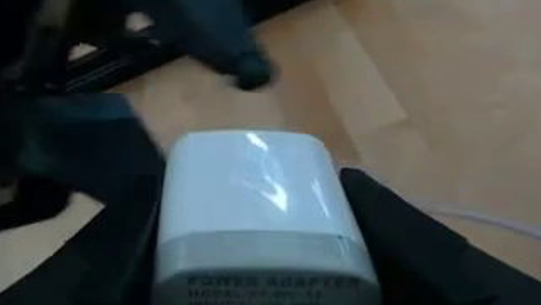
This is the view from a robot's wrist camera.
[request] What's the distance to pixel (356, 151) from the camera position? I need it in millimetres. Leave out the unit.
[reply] 401
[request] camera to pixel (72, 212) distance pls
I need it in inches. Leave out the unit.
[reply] 18.4
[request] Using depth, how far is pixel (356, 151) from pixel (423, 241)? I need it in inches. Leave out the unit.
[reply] 12.8
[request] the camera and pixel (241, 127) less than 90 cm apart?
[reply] yes
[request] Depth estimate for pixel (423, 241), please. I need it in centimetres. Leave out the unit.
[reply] 8.0
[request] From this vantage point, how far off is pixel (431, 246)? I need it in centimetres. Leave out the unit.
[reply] 7.8
